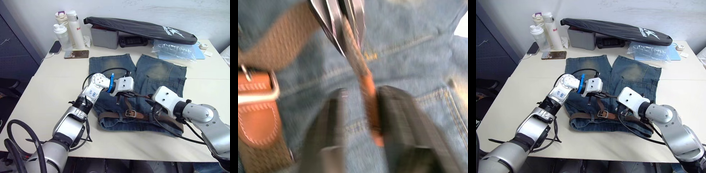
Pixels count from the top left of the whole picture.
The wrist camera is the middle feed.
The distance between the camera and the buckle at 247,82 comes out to 0.12 m.
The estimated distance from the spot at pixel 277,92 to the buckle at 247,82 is 0.02 m.
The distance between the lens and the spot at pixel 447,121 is 0.19 m.
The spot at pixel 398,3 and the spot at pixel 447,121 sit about 0.16 m from each other.
